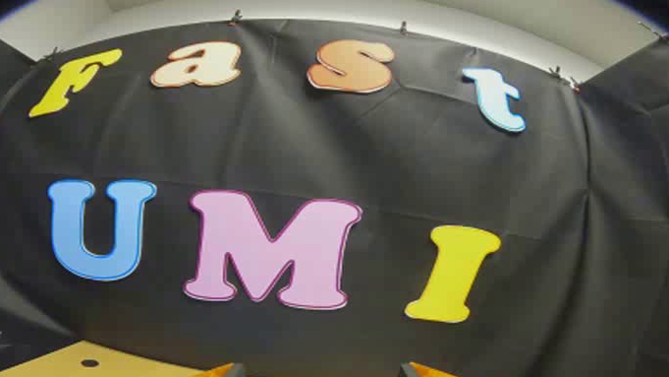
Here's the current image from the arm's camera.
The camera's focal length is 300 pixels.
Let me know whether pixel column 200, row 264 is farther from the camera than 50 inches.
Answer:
no
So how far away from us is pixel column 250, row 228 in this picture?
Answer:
23.3 inches
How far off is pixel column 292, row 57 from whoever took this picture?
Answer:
24.3 inches
